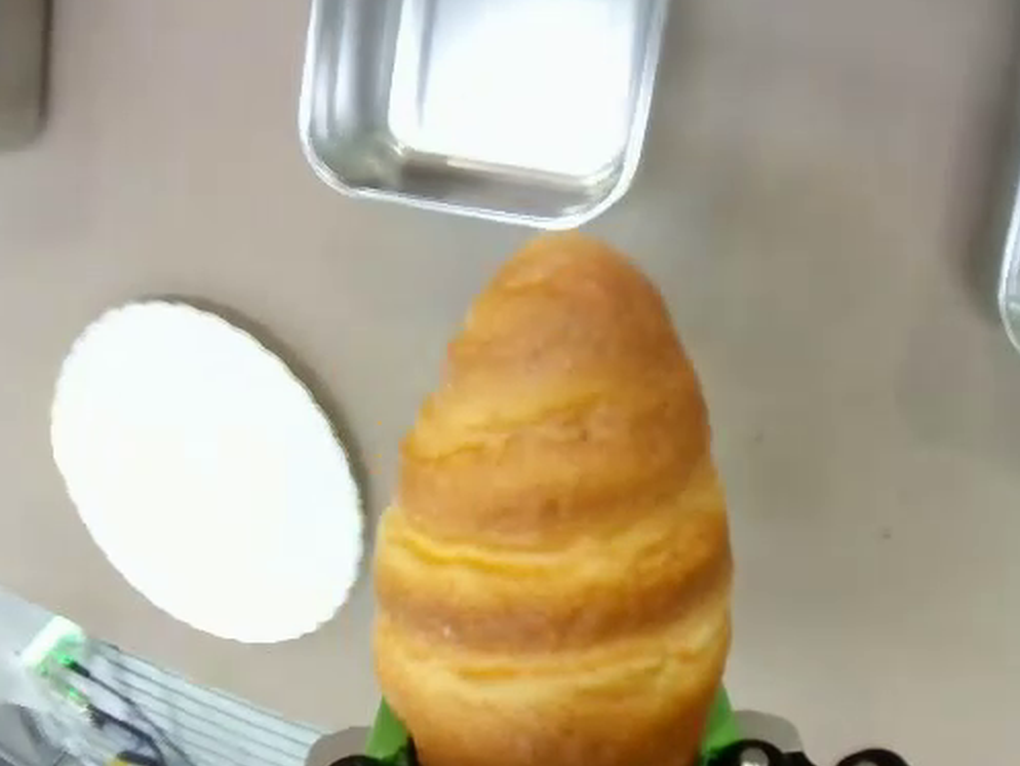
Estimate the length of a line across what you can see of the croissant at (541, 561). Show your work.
Actual size ≈ 5.3 cm
Endpoints: (377, 555), (732, 568)
Size in the image = √((732 − 377)² + (568 − 555)²) = 355 px
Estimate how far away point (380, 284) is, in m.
0.332
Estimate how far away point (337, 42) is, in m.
0.245
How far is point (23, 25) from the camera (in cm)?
28.3
